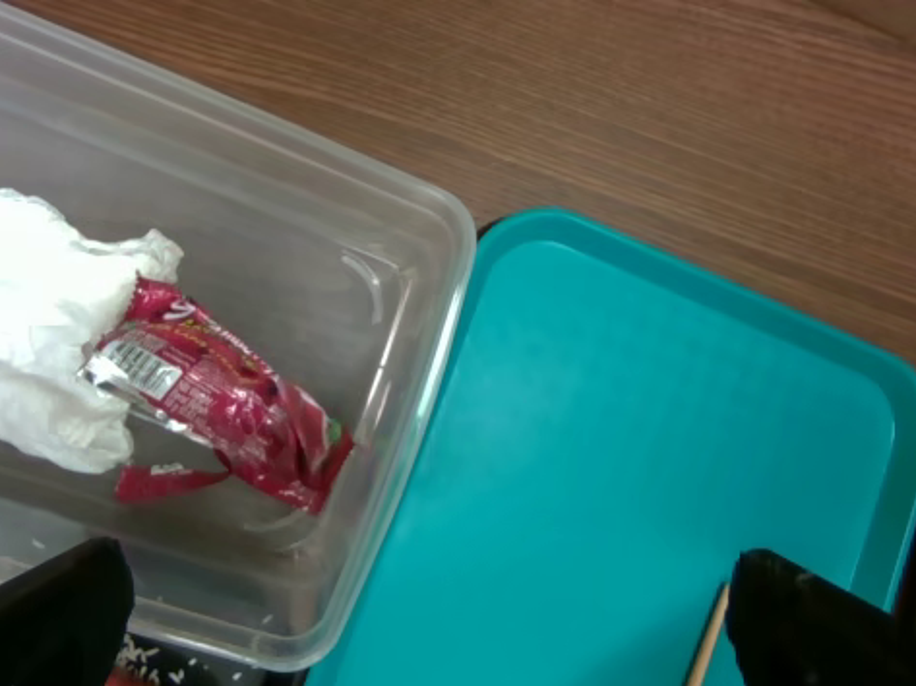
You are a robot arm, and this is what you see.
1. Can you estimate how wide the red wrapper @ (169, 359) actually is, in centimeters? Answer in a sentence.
The physical width of the red wrapper @ (169, 359) comes out to 4.1cm.
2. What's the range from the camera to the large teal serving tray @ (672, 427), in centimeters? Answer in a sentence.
From where the picture was taken, the large teal serving tray @ (672, 427) is about 35.7cm away.
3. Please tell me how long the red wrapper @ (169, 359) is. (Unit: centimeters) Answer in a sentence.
Along its longest axis, the red wrapper @ (169, 359) measures 12.0cm.
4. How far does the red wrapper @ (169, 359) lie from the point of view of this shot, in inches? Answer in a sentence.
The depth of the red wrapper @ (169, 359) is 9.8in.
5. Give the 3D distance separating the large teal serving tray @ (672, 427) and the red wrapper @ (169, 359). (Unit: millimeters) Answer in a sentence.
The segment joining the large teal serving tray @ (672, 427) and the red wrapper @ (169, 359) has a length of 267mm.
